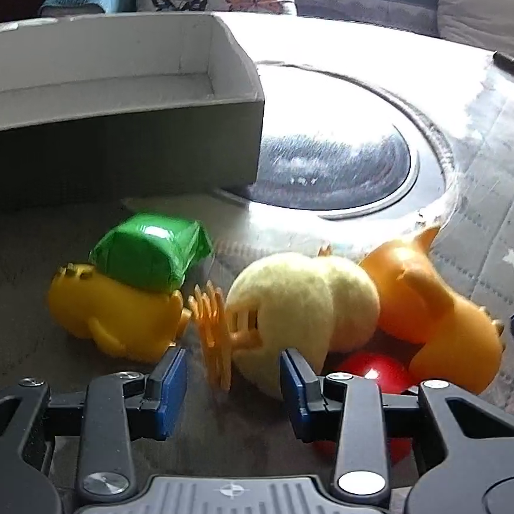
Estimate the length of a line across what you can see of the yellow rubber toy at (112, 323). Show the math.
Actual size ≈ 3.2 cm
Opposite edges: (104, 353), (124, 284)
Size in the image = √((124 − 104)² + (353 − 284)²) = 72 px
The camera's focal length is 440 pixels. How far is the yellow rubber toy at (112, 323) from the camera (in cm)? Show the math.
Depth = focal length × actual size / size in the image = 440 × 3.2 / 72 = 19.6 cm
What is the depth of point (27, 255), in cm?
25.2
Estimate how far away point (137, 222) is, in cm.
20.8
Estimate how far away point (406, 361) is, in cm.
22.0
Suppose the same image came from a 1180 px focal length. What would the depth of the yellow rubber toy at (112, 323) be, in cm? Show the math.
Depth = focal length × actual size / size in the image = 1180 × 3.2 / 72 = 52.4 cm
